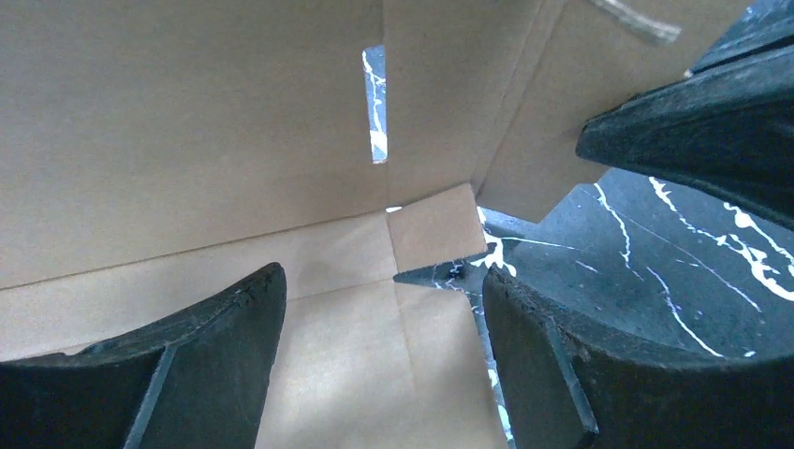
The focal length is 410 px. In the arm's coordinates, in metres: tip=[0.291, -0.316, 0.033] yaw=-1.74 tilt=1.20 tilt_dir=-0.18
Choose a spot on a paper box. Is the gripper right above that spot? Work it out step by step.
Paper box: pixel (191, 173)
Where the gripper would land: (382, 284)
Error right in the image ≈ -0.056 m
Error up in the image ≈ 0.021 m
Image right, in the arm's axes = (cos(yaw), sin(yaw)) = (cos(-1.74), sin(-1.74)) = (-0.168, -0.986)
Image up, in the arm's axes = (-sin(yaw), cos(yaw)) = (0.986, -0.168)
Move = error right · image right + error up · image up = -0.056 · (-0.168, -0.986) + 0.021 · (0.986, -0.168) = (0.030, 0.052) m
Goal = tip + move = (0.291, -0.316) + (0.030, 0.052) = (0.321, -0.264) m
Length of the move = √(0.030² + 0.052²) = 0.060 m
Lined up (within 0.02 m)? 0.060 ≥ 0.02, so no
